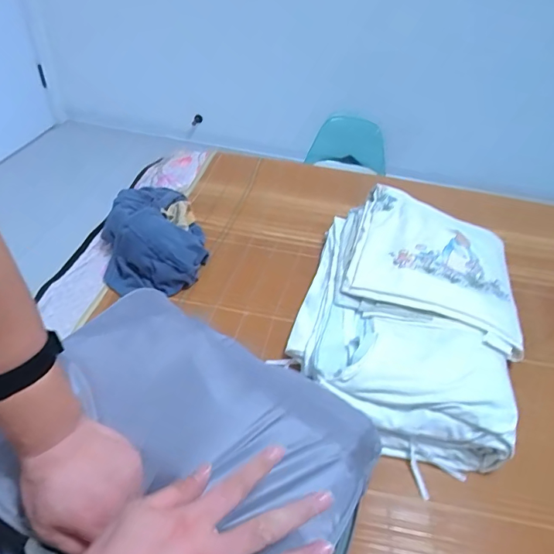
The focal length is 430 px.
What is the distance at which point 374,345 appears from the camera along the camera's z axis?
63.4 centimetres

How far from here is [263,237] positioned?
3.035ft

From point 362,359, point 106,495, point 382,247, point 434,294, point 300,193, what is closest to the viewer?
point 106,495

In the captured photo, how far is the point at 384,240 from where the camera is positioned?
806 mm

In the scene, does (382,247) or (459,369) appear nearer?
(459,369)

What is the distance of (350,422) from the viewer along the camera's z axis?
1.613ft

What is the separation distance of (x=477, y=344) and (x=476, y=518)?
0.239 m

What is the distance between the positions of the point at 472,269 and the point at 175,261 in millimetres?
522

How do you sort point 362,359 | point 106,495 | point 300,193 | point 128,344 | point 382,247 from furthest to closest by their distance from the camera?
point 300,193, point 382,247, point 362,359, point 128,344, point 106,495

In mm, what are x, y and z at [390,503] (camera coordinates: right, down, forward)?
(144, 288, 552)

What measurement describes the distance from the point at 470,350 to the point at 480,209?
20.34 inches

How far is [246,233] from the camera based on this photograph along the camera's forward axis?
0.936 metres

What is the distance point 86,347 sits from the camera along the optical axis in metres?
0.515

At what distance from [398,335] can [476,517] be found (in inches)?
10.10

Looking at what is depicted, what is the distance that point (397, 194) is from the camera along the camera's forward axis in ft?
2.825

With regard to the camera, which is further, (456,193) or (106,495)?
(456,193)

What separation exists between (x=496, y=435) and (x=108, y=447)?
0.459 meters

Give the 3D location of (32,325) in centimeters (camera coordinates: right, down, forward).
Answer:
(-20.2, 4.0, 35.9)

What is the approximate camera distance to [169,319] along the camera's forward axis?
1.858 ft

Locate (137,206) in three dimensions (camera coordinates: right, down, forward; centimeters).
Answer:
(-26.7, -13.4, 83.0)

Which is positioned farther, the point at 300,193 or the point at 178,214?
the point at 300,193

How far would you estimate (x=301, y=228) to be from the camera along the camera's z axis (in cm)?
96.2

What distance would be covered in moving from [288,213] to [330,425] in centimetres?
61.1
